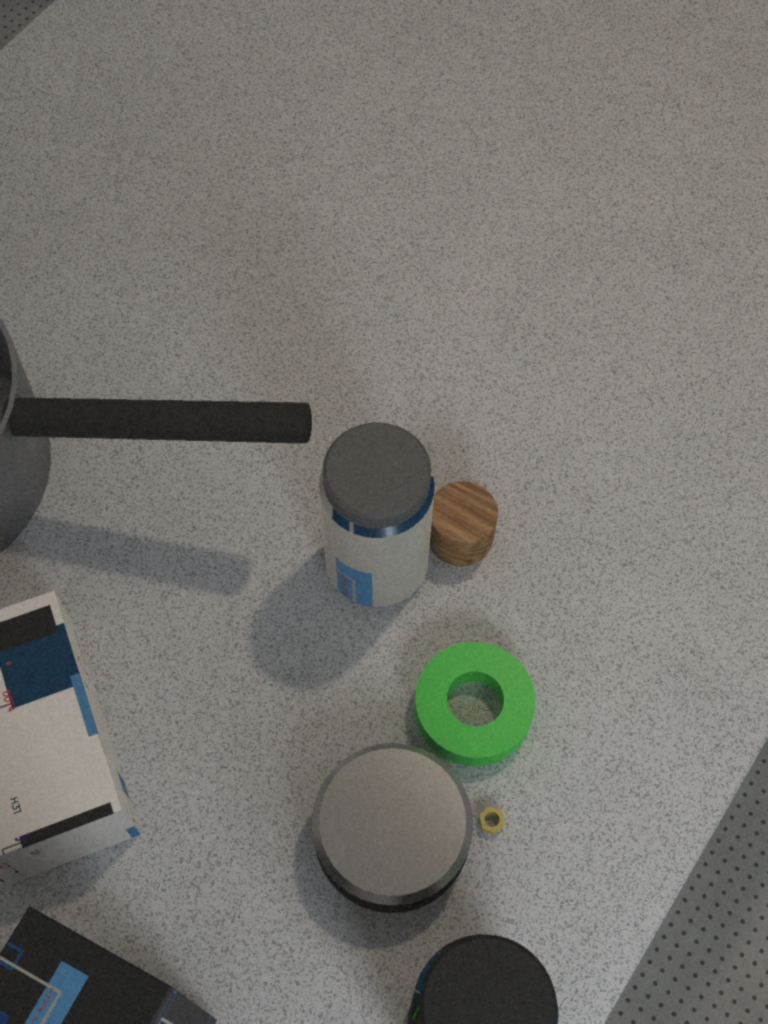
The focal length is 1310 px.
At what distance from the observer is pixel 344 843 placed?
68.1 centimetres

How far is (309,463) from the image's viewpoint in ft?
2.680

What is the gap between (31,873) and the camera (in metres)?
0.702

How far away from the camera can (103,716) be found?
2.437 feet

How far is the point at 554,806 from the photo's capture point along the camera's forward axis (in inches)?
28.55

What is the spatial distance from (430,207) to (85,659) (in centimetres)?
38.8

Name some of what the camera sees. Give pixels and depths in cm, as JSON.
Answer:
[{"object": "cylinder", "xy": [463, 523], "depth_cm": 76.1}, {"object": "jar", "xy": [376, 513], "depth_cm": 66.5}]

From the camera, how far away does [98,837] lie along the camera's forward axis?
0.691 m

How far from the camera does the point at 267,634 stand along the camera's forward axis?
76.8 cm

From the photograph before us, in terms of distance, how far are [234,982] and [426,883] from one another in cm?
11.5

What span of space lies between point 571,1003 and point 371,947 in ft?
0.353

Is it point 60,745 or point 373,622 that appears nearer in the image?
point 60,745

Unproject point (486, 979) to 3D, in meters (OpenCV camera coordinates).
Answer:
(0.044, 0.200, 0.561)

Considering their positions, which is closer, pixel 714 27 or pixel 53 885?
pixel 53 885

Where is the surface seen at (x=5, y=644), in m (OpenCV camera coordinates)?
(-0.202, 0.071, 0.700)

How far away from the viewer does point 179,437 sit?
70.8 cm

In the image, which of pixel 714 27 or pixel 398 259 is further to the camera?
pixel 714 27

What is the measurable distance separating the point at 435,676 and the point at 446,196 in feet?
1.163
